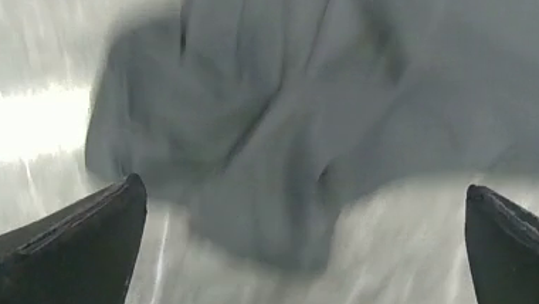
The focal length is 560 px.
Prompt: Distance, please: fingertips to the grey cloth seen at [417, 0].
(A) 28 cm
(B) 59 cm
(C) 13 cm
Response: A

